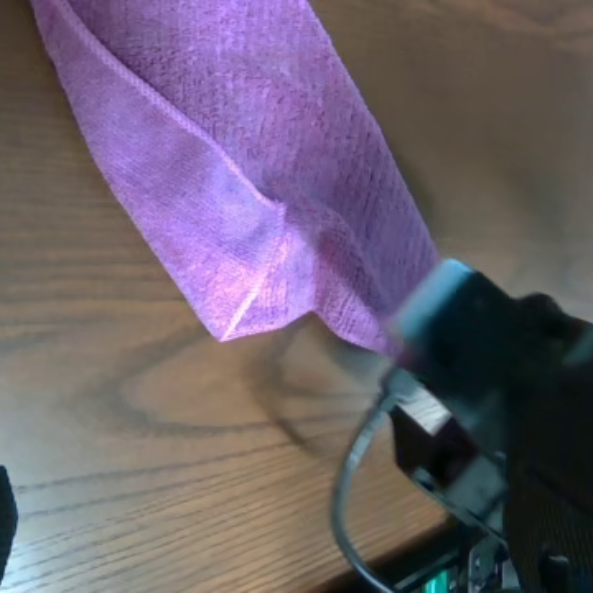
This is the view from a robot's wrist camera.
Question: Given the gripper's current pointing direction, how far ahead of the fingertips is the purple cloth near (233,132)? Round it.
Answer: 21 cm.

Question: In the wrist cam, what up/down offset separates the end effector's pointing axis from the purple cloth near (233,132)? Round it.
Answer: Up by 3 cm.

